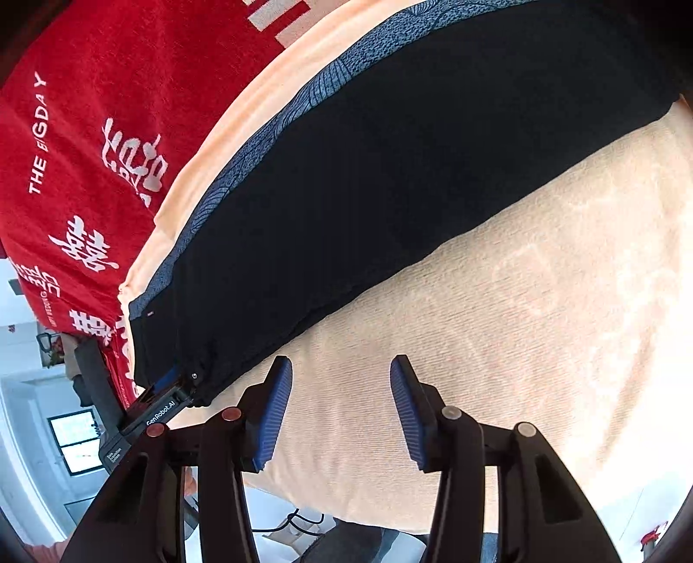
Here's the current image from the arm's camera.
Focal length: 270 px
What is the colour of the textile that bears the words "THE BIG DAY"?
Red, with white lettering.
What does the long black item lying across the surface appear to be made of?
Fabric.
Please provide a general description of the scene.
Two gripper jaws extend over a pale fabric-covered surface, on which a long piece of folded dark cloth lies. Beyond it is a textile with writing on it, and another device reaches in from the left. Parts of a room, including a bright window, are visible at the lower left.
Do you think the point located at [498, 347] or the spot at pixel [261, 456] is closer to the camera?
the spot at pixel [261, 456]
